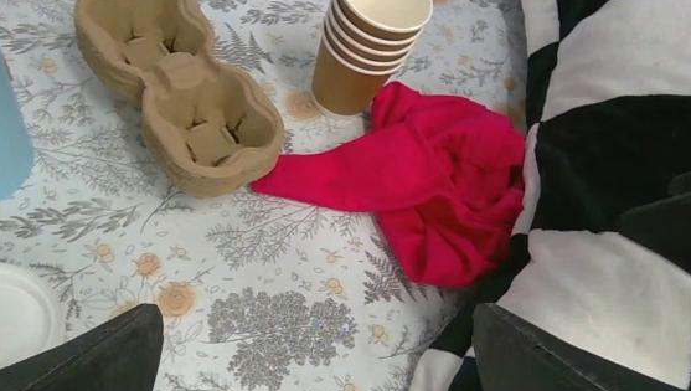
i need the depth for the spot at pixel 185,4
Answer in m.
0.499
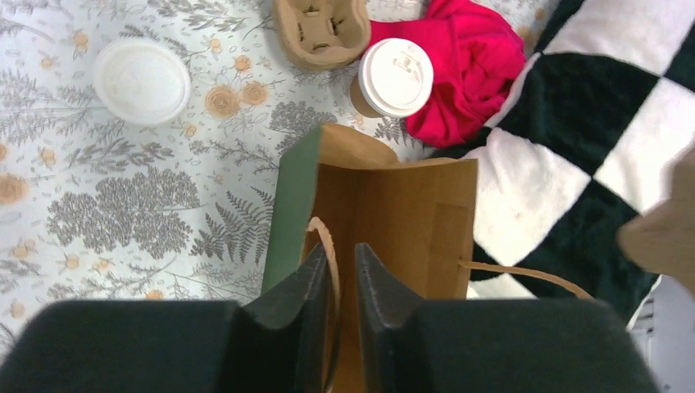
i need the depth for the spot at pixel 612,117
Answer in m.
0.414
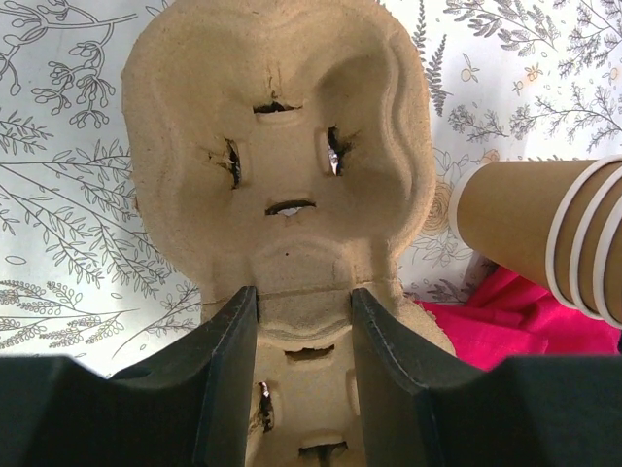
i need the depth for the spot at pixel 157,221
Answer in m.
0.148
